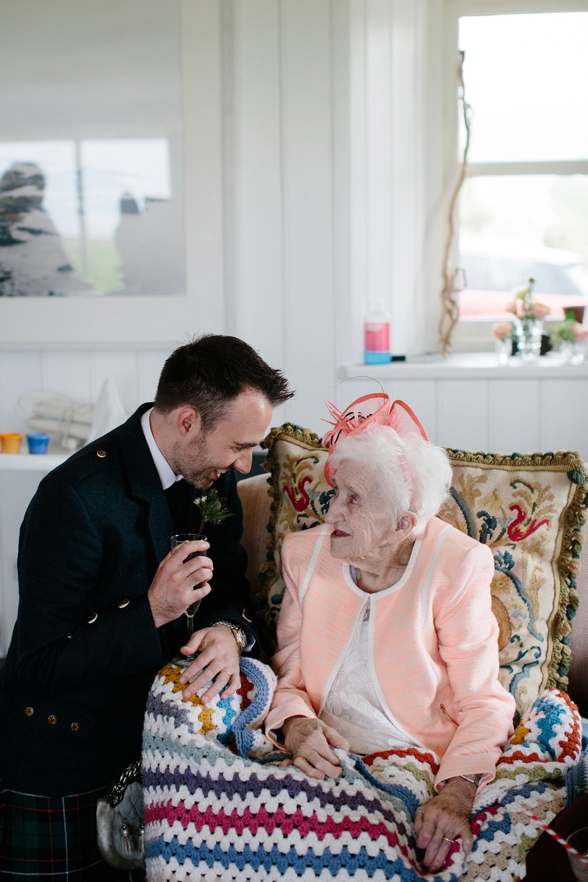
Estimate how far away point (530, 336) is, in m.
2.711
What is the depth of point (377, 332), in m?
2.654
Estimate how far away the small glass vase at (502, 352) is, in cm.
275.2
